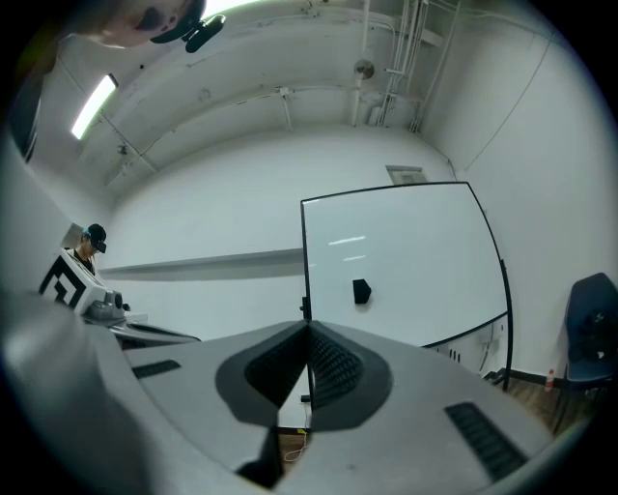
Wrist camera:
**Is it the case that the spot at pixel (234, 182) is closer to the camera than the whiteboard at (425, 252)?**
no

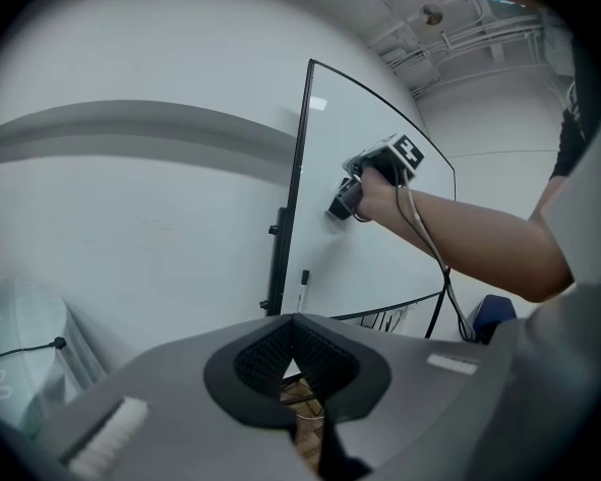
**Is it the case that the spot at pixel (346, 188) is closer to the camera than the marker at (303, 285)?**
yes

